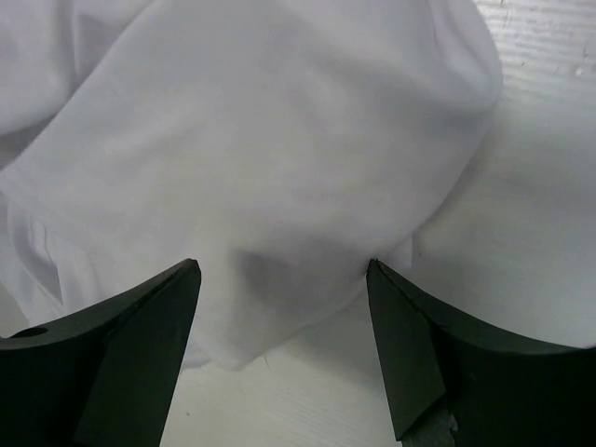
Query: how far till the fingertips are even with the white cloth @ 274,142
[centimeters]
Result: Close to 3.6 centimeters.
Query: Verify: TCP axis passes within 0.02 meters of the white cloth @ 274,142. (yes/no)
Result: No
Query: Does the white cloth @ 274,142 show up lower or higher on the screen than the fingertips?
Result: In the picture, the white cloth @ 274,142 appears higher than the fingertips.
